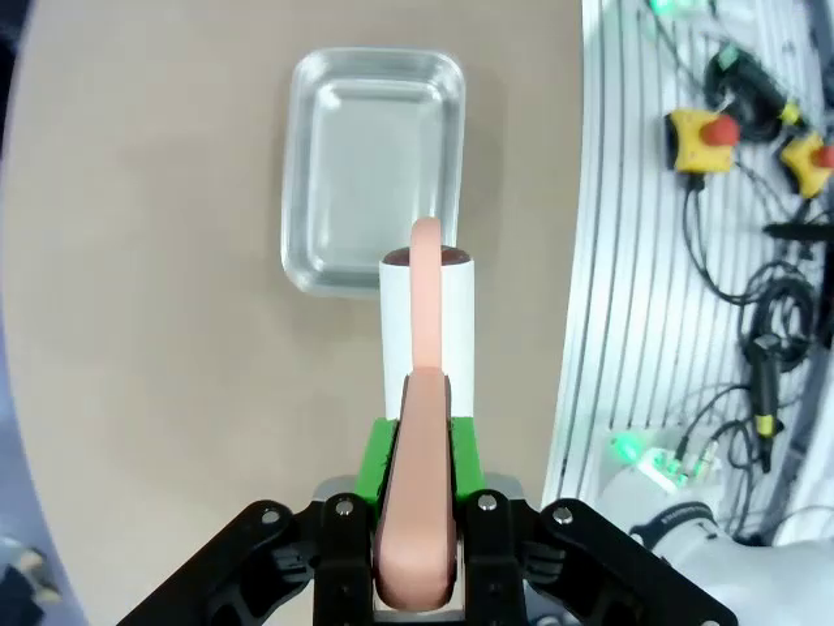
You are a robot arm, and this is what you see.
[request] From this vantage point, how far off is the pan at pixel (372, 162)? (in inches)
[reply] 13.4 inches
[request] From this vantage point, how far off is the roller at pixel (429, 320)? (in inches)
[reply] 6.9 inches
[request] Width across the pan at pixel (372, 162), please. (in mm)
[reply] 130 millimetres
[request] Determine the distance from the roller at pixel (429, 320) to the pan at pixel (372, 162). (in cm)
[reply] 20.6 centimetres
